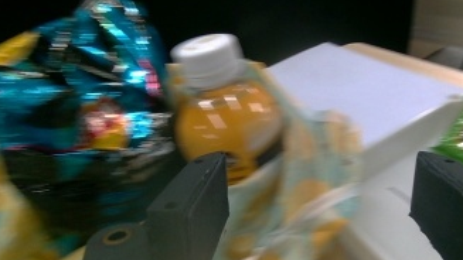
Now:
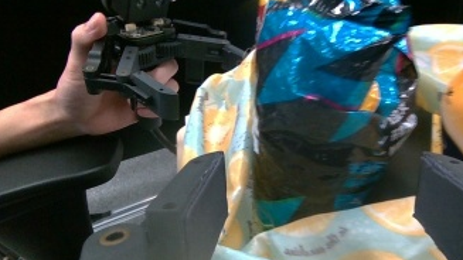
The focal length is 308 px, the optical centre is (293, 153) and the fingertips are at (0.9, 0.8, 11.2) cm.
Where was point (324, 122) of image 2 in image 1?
[45, 166]
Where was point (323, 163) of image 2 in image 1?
[76, 200]
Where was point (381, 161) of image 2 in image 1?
[137, 188]
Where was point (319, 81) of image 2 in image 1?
[25, 133]
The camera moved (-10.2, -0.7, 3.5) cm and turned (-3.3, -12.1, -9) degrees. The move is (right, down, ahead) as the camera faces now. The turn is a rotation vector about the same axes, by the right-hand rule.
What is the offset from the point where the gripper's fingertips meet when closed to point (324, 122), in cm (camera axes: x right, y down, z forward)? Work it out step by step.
Same point in image 1: (45, 166)
Lens distortion: small
With the camera's turn undone = (45, 166) rotated by (3.3, 12.1, 9) degrees = (139, 118)
Parallax in x = 139 - 324 = -185 px
Pixels from centre = 139 - 293 = -154 px
Depth = (focal length * move right - pixels from centre * move ahead) / parallax = (308 * (-10.2) - (-154) * 3.5) / (-185) = (-3141.6 - (-539)) / (-185) = -2602.6 / (-185) = 14.1 cm
Right of the camera = (x - centre x) * depth / focal length = (324 - 293) * 14.1 / 308 = 1.4 cm
Down from the camera = (y - centre y) * depth / focal length = (122 - 153) * 14.1 / 308 = -1.4 cm
Offset = (right, down, depth) - fingertips = (1.4, -1.4, 14.1) - (0.9, 0.8, 11.2) = (0.5, -2.2, 2.9) cm
Between the fingers? no
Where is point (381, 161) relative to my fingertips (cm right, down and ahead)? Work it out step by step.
Same point in image 1: (137, 188)
Lens distortion: small
With the camera's turn undone = (137, 188) rotated by (3.3, 12.1, 9) degrees = (210, 150)
Parallax in x = 210 - 381 = -171 px
Pixels from centre = 210 - 293 = -83 px
Depth = (focal length * move right - pixels from centre * move ahead) / parallax = (308 * (-10.2) - (-83) * 3.5) / (-171) = (-3141.6 - (-290.5)) / (-171) = -2851.1 / (-171) = 16.7 cm
Right of the camera = (x - centre x) * depth / focal length = (381 - 293) * 16.7 / 308 = 4.8 cm
Down from the camera = (y - centre y) * depth / focal length = (161 - 153) * 16.7 / 308 = 0.4 cm
Offset = (right, down, depth) - fingertips = (4.8, 0.4, 16.7) - (0.9, 0.8, 11.2) = (3.9, -0.4, 5.5) cm
Between the fingers? no
